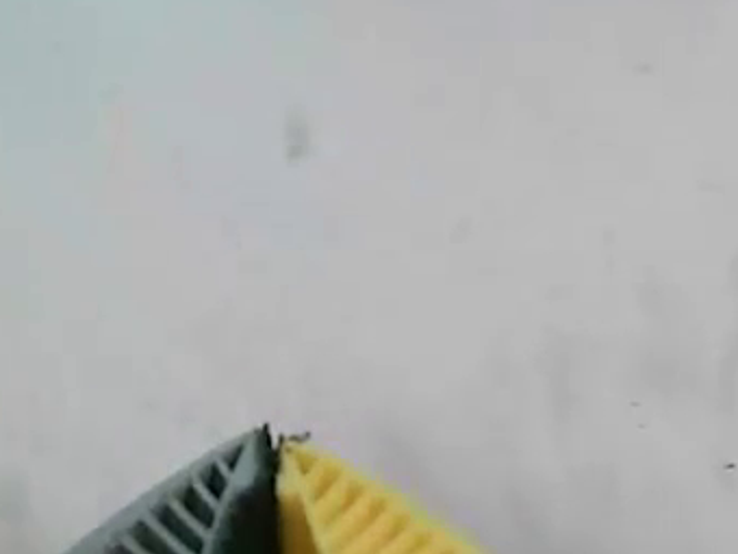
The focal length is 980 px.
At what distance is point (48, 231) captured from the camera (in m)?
0.259

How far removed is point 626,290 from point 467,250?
42 mm

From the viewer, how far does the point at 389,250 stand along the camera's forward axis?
25.9 centimetres

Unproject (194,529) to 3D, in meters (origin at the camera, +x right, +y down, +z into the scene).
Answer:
(-0.019, 0.027, 0.105)

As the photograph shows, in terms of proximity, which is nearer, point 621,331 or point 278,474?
point 278,474

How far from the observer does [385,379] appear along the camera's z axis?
234 millimetres

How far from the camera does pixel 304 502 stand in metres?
0.112

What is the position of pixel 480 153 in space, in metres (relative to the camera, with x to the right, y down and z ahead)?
(0.033, -0.036, 0.285)

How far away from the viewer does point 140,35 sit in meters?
0.313

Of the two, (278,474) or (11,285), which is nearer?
(278,474)

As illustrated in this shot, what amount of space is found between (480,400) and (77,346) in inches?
3.84

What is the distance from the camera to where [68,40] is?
12.20 inches

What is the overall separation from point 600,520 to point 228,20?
198 mm

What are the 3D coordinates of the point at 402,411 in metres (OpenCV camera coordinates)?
(0.008, 0.031, 0.228)

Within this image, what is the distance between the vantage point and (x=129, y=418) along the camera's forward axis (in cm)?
22.4

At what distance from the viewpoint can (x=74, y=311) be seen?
24.3cm

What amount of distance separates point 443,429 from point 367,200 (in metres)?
0.073

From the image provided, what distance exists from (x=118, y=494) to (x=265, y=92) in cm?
13.6

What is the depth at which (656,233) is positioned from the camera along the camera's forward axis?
26.7cm

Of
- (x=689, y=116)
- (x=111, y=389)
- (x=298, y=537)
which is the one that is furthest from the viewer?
(x=689, y=116)

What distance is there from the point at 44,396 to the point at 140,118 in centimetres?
9.7

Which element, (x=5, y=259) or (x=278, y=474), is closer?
(x=278, y=474)

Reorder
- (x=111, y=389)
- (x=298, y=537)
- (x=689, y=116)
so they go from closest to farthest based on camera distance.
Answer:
1. (x=298, y=537)
2. (x=111, y=389)
3. (x=689, y=116)
